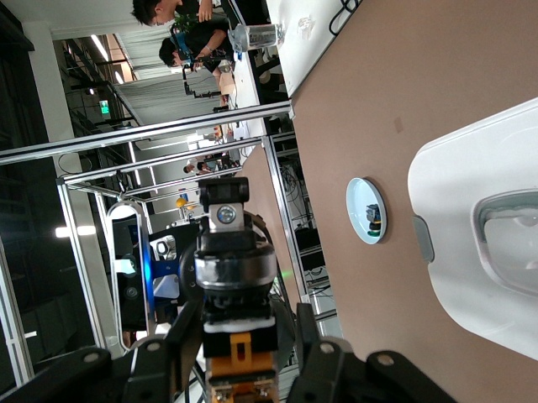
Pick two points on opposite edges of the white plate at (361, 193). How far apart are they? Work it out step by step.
True span: about 18.9 cm
Edges: (358, 178), (374, 243)
Apparent span = sqrt((374 - 358)^2 + (243 - 178)^2) = 67 px
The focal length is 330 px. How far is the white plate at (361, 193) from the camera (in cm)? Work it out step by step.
Distance = focal length * true span / apparent span = 330 * 18.9 / 67 = 93.1 cm
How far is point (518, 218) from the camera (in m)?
0.318
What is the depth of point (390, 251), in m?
0.859
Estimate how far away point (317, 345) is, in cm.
11.7
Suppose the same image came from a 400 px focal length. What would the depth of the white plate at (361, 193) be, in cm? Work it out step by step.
Distance = focal length * true span / apparent span = 400 * 18.9 / 67 = 112.8 cm
